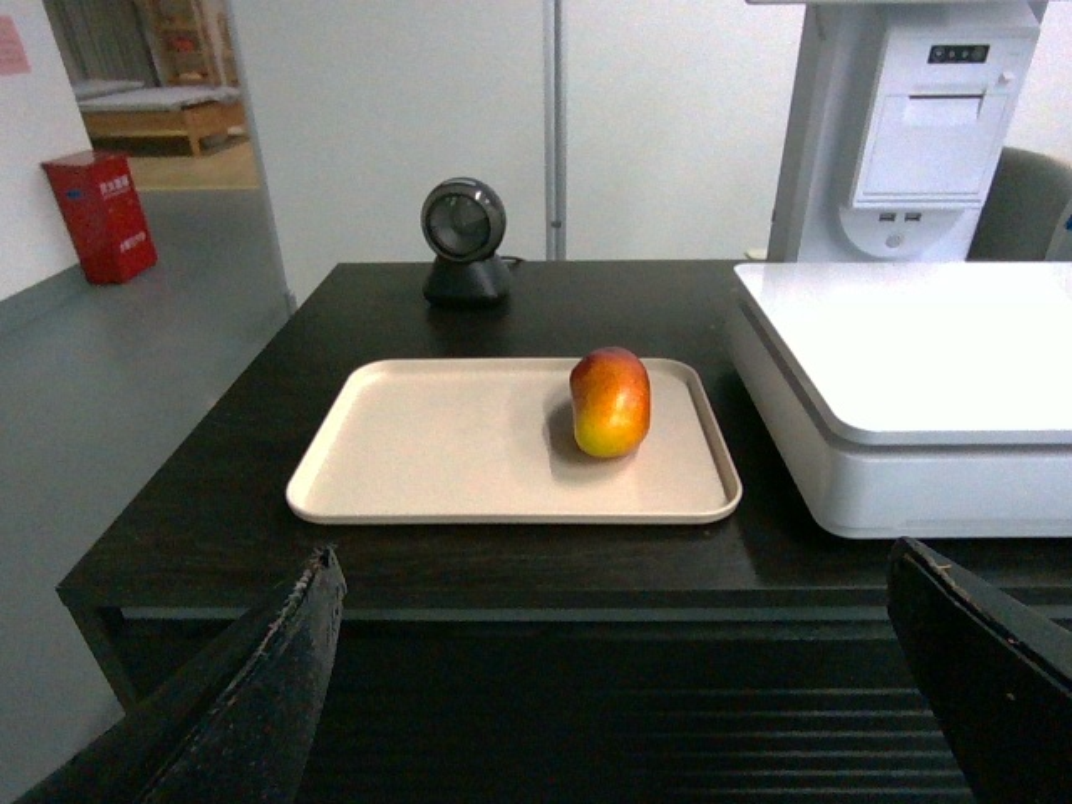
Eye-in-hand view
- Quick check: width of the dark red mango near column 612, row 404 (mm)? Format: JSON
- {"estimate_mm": 56}
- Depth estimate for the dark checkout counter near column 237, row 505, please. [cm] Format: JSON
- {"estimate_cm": 45.4}
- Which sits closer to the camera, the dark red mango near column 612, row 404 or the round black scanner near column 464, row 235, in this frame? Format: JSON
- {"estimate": "dark red mango"}
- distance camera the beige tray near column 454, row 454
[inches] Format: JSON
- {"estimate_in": 19.7}
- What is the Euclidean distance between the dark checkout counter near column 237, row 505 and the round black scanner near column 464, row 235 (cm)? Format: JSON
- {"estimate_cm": 39.7}
